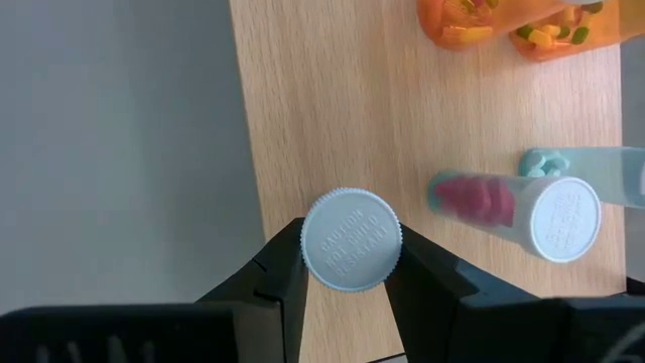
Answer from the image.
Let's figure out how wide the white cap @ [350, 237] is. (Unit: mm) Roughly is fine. 26
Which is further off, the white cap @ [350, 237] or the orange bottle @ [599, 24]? orange bottle
